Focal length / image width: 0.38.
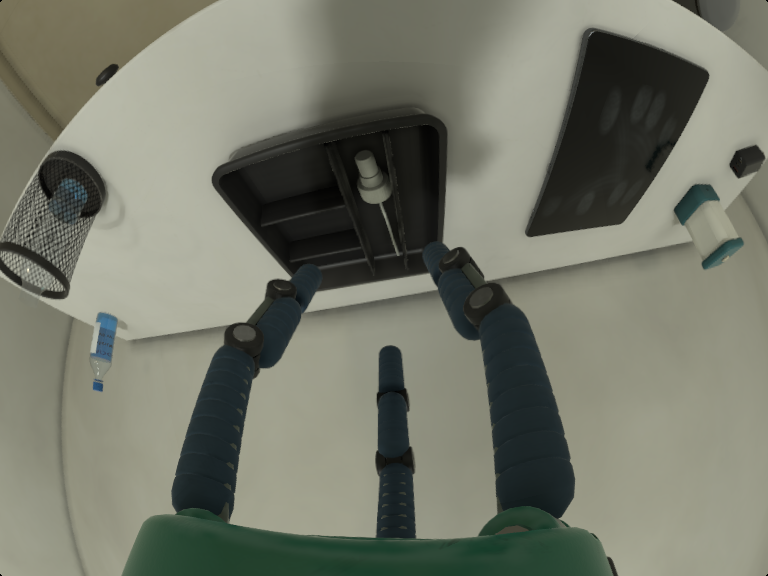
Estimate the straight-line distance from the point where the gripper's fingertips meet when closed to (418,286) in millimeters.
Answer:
262

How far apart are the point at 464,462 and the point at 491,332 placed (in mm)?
363

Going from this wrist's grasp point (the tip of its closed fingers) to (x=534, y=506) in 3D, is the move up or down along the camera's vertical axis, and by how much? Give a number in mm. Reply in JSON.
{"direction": "down", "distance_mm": 26}

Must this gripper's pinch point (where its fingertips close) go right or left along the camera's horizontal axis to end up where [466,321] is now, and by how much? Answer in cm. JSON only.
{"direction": "right", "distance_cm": 3.0}

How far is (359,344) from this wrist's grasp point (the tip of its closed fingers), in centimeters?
28.6

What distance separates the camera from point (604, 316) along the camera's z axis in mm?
381

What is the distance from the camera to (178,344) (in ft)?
1.64

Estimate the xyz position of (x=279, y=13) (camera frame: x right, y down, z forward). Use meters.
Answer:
(-0.055, -0.144, 0.095)

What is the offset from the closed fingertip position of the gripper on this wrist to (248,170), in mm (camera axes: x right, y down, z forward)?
(-100, -100, 24)

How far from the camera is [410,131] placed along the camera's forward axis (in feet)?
0.59

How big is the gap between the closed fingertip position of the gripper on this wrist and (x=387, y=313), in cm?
28.8

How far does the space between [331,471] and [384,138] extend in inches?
16.71

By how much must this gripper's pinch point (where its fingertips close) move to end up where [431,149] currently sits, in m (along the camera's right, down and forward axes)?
(0.036, -0.106, 0.015)

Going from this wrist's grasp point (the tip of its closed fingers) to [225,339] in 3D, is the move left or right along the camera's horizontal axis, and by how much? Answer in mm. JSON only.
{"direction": "left", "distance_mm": 51}

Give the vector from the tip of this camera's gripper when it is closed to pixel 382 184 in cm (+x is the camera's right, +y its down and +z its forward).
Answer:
(0.2, -8.6, 3.3)

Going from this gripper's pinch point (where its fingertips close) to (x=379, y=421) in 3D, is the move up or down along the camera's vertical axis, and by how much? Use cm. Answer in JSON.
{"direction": "down", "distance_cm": 5.8}

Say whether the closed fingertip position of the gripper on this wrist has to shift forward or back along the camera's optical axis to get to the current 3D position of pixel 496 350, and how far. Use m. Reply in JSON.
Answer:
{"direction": "back", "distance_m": 0.099}

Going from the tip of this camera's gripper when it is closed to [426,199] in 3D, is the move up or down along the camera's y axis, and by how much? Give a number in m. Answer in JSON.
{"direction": "up", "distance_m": 0.090}

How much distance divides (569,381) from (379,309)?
322mm

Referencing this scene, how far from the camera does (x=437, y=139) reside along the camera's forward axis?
0.16 m
